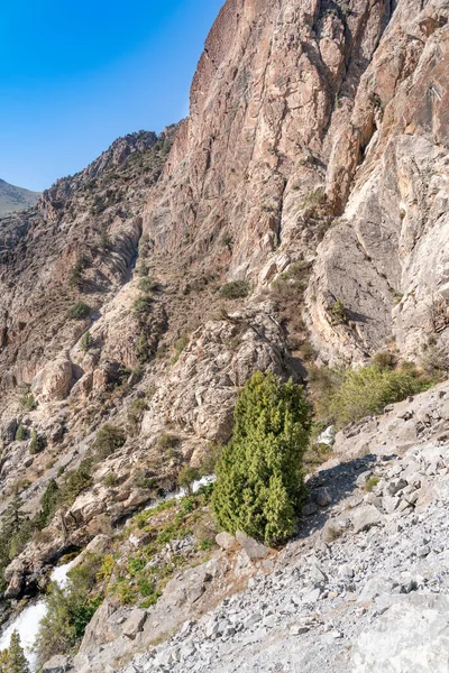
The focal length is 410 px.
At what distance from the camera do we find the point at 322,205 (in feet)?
117

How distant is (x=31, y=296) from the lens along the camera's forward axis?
61.2 m

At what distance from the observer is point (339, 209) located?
3447cm

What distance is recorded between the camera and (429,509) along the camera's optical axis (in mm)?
8508

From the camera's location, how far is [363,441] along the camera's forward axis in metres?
15.3

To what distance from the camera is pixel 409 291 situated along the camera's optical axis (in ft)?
76.6

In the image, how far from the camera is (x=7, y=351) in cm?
5216

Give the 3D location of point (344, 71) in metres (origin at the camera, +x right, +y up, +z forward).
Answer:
(13.53, 30.05, 45.88)

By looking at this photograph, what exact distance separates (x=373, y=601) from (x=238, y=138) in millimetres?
57514

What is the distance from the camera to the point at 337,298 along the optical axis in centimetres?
2719

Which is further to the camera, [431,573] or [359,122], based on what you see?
[359,122]

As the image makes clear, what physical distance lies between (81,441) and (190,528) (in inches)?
840

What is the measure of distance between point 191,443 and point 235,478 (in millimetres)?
13003

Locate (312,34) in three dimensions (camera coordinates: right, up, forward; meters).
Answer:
(10.38, 35.64, 47.75)

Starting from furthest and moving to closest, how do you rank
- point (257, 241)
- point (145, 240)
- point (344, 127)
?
point (145, 240)
point (257, 241)
point (344, 127)

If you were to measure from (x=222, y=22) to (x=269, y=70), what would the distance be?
2777cm

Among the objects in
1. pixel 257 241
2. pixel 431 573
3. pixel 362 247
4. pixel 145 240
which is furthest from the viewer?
pixel 145 240

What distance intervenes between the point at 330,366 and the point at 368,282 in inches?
247

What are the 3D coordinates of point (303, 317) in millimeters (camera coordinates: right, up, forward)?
(5855, 1370, 29984)

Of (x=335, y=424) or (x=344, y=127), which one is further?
(x=344, y=127)

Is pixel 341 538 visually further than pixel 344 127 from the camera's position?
No

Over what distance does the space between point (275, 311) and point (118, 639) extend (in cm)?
2355

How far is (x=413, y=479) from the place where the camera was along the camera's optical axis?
988 cm
